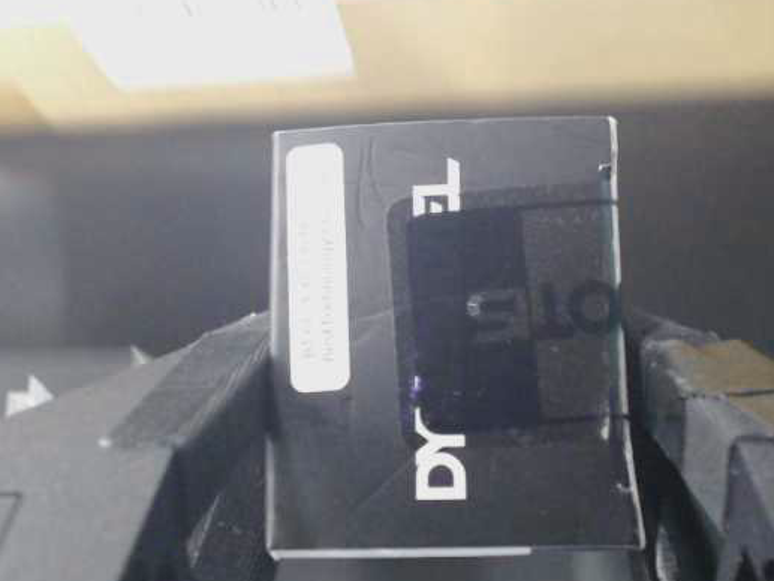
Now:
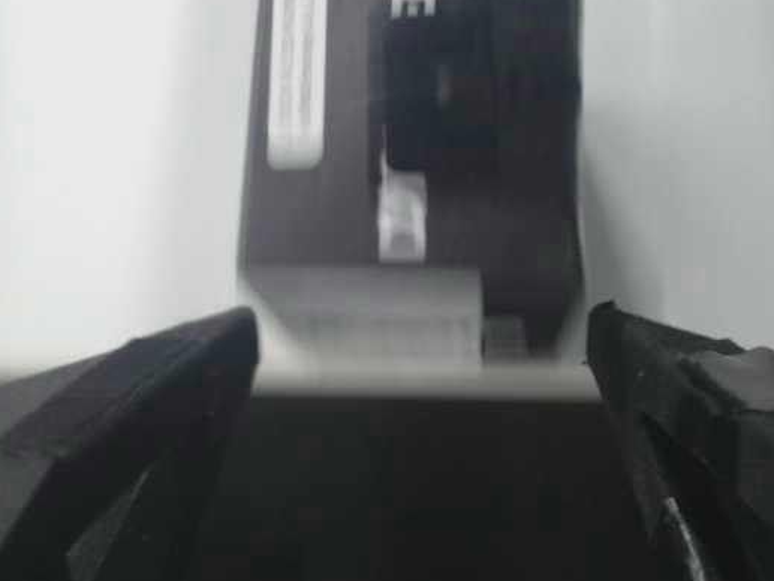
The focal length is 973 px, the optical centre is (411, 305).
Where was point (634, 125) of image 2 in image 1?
out of view
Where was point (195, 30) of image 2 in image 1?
out of view
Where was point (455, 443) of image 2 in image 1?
hidden
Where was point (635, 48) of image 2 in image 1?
out of view
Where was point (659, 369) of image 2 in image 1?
on the gripper
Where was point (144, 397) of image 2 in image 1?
on the gripper
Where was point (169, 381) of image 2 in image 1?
on the gripper
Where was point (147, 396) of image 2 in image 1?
on the gripper
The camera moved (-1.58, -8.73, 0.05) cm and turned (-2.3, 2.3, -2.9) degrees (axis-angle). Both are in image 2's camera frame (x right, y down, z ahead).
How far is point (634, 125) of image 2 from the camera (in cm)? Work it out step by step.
Match in image 1: out of view, so can't triangulate
Estimated depth: about 26.5 cm
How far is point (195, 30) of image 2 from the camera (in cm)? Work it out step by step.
Match in image 1: out of view, so can't triangulate
Estimated depth: about 26.7 cm
